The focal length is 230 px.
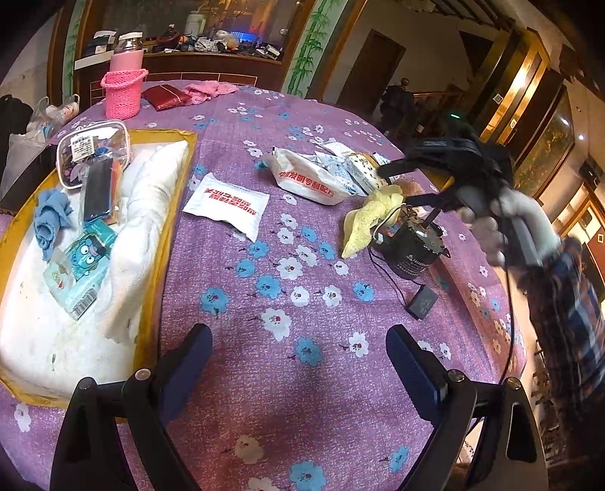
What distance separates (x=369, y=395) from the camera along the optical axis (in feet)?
0.50

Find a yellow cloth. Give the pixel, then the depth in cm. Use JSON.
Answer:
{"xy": [373, 217], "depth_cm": 24.1}

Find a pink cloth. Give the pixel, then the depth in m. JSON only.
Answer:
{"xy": [208, 91], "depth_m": 0.412}

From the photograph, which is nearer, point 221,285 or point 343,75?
point 221,285

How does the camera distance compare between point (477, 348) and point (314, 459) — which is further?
point (477, 348)

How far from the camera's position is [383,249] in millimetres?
262

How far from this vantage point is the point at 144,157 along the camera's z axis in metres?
0.22

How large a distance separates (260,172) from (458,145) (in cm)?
24.4

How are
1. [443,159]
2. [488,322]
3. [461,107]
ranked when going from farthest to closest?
[461,107], [488,322], [443,159]

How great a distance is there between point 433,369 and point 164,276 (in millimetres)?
166

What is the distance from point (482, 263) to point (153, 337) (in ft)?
1.68

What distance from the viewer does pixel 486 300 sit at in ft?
0.94

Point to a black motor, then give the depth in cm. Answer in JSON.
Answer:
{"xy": [410, 246], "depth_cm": 23.1}

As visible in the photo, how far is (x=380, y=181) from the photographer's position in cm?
34.8

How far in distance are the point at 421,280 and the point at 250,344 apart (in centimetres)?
22.1

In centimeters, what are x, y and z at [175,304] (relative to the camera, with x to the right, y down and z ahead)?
(-8.9, 3.2, 14.9)

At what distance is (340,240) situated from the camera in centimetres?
25.9

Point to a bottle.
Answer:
[123,91]

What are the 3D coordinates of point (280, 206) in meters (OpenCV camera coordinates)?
(-0.021, -0.062, 0.259)

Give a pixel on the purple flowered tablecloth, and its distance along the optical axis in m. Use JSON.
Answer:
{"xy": [265, 264], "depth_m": 0.202}

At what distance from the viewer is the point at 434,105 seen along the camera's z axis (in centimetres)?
256.3

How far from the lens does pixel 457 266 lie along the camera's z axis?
0.32 meters

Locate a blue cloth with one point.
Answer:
(51,219)
